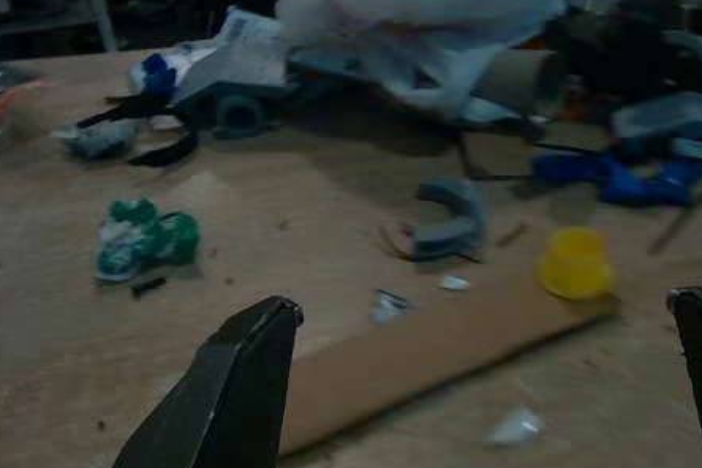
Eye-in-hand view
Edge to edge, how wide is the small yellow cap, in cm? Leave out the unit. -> 3.2
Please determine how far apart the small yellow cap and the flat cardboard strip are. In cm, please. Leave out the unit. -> 8.0
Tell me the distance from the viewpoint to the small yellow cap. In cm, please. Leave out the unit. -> 28.3
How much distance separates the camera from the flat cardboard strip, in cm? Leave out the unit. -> 24.3
